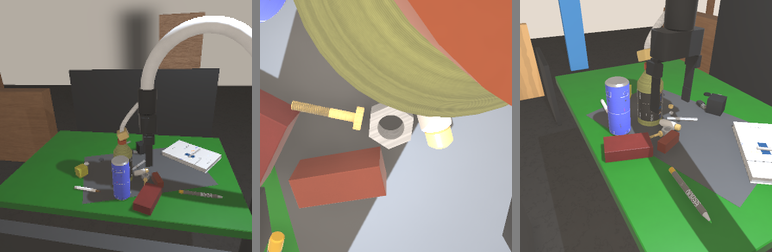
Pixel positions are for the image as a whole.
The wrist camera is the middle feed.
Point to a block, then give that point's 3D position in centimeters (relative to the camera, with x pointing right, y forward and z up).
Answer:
[339,178], at (-2.8, 16.6, -3.1)

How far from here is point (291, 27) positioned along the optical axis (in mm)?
156

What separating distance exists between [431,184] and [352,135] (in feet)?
0.217

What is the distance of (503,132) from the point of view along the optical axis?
0.597 feet

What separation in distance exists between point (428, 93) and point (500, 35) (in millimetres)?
35

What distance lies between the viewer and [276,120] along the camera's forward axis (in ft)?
0.494

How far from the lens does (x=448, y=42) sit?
0.034 feet

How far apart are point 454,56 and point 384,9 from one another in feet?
0.071

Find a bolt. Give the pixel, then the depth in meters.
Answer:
(332, 112), 0.166 meters

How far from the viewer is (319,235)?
219mm

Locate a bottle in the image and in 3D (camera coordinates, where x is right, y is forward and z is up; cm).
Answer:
[472, 15], at (0.3, 1.0, 0.4)

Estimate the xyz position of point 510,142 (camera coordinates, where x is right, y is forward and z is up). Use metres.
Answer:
(0.082, 0.185, -0.010)

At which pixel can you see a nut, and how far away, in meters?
(386, 134), 0.174 meters

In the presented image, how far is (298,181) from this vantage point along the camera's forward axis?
167 mm

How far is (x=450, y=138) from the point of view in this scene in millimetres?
167

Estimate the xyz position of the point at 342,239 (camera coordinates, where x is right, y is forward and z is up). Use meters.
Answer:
(-0.035, 0.220, -0.090)

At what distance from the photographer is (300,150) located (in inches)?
7.40
